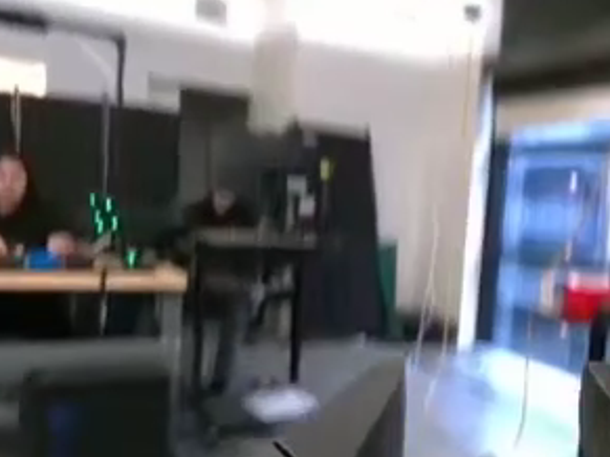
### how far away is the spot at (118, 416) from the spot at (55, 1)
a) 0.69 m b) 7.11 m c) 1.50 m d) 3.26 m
d) 3.26 m

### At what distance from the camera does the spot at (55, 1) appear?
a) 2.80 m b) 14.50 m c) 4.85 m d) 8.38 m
c) 4.85 m

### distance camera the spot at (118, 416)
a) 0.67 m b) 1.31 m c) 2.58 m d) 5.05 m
c) 2.58 m

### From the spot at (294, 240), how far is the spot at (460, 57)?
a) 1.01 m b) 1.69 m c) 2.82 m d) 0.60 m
c) 2.82 m

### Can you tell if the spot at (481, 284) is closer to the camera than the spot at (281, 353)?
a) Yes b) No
b) No

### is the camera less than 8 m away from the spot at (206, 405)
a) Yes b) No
a) Yes

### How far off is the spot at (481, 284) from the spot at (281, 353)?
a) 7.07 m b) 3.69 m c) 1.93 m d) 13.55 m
c) 1.93 m

